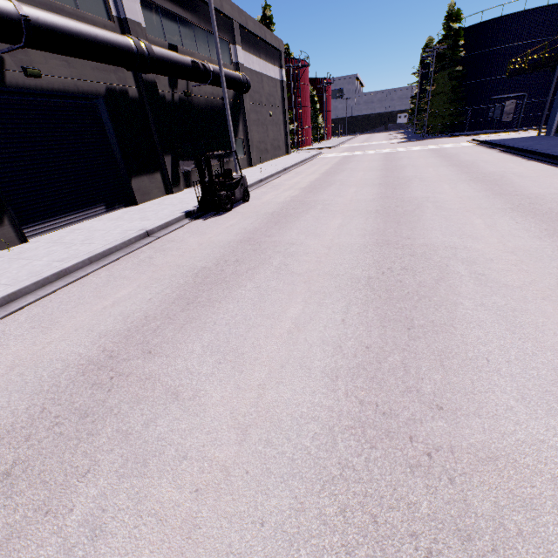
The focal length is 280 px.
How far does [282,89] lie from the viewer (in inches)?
1205

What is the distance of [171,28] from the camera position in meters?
15.0

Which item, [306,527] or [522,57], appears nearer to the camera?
[306,527]

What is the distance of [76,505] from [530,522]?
3.57m

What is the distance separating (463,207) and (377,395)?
8.20m

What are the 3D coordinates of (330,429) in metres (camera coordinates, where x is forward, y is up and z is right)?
(2.77, -1.49, 0.51)

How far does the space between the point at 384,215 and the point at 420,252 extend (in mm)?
3045

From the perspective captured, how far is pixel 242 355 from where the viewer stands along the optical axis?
12.6ft

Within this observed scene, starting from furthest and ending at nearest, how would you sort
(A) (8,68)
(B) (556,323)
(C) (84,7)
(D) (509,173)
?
(D) (509,173) > (C) (84,7) > (A) (8,68) > (B) (556,323)

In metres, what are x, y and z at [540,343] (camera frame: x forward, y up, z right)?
(3.48, -0.81, 3.25)

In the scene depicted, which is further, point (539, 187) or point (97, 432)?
point (539, 187)

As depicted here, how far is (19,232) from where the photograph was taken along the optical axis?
30.1 feet

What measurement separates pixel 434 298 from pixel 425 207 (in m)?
5.80

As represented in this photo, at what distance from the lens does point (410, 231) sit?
24.3ft

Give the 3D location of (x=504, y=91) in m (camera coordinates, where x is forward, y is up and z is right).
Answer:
(35.69, 23.92, 28.83)

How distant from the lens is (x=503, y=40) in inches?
1332

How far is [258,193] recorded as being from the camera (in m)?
14.4

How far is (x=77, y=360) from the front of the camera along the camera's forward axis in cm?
409

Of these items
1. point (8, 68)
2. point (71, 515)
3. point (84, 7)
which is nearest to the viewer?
point (71, 515)

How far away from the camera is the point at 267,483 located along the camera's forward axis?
94.2 inches

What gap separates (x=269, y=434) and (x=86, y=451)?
1.86 m

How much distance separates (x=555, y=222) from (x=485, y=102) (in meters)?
42.7

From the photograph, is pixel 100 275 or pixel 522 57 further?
pixel 522 57
